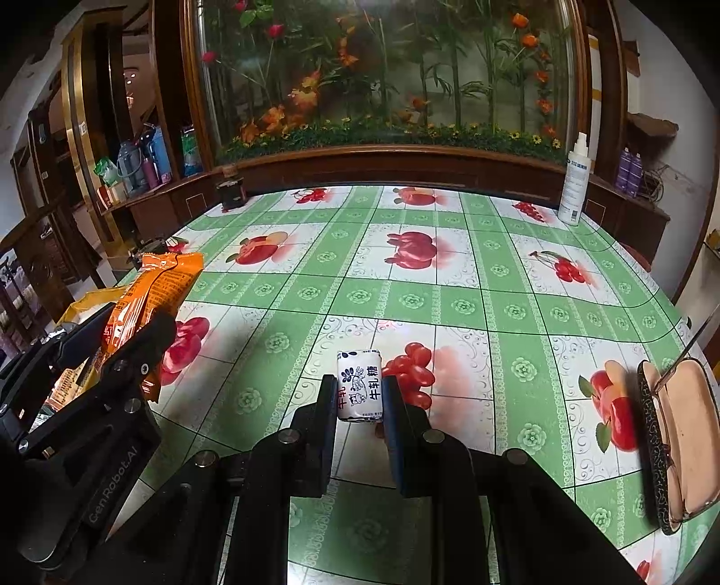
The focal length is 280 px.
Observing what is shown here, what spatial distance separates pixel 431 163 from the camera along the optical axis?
1.003m

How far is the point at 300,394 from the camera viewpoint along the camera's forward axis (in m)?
0.189

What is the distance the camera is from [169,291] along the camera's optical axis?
0.408 ft

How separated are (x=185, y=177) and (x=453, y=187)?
1377 mm

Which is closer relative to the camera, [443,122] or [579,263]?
[579,263]

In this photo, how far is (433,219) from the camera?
1.262 feet

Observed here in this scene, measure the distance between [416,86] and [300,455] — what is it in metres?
1.291

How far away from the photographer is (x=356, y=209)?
0.433 metres

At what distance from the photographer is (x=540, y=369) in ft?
0.594

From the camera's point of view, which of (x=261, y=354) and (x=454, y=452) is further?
(x=261, y=354)

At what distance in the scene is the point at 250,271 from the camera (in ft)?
1.046

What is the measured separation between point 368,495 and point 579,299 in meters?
0.288

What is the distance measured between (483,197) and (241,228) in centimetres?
43.6

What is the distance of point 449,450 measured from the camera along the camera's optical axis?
0.070 m

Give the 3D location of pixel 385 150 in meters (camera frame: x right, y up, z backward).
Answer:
(0.124, 0.656, -0.997)

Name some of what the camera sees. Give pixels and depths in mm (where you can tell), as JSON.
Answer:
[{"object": "small white milk candy", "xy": [359, 385], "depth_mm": 118}, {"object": "open glasses case", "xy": [675, 441]}, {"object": "white spray bottle", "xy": [574, 185], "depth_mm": 328}]

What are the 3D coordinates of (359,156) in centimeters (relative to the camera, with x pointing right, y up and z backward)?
(1.5, 65.0, -103.7)

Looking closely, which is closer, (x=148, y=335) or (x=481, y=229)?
(x=148, y=335)
